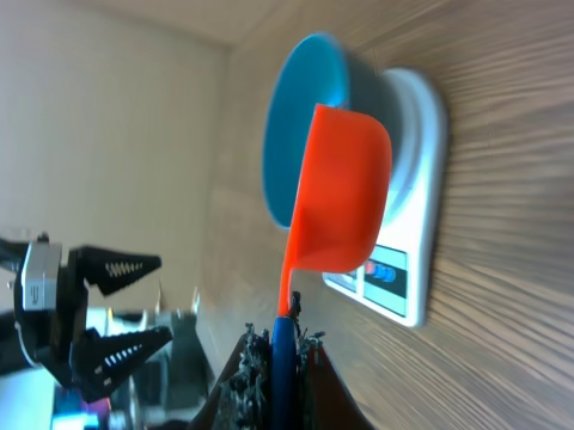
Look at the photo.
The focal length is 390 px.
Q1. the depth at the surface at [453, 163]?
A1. It's 12.0 inches away.

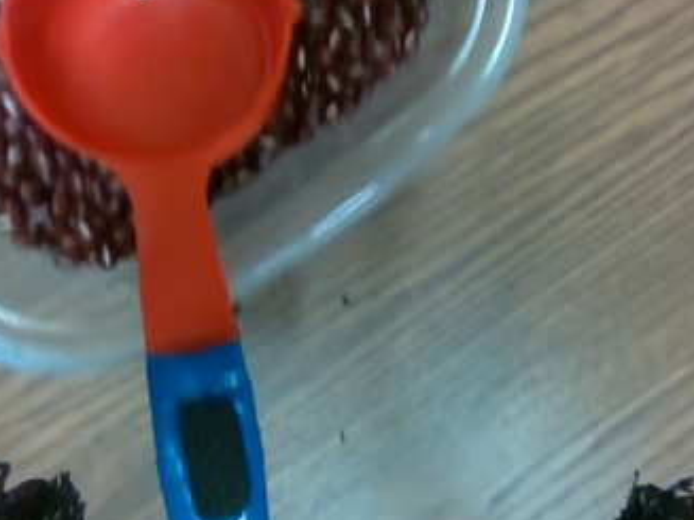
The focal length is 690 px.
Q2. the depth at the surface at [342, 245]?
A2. It's 9.3 inches away.

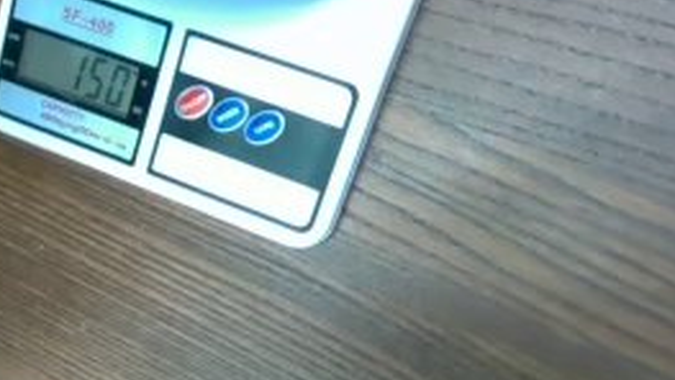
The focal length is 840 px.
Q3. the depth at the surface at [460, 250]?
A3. It's 12.4 inches away.

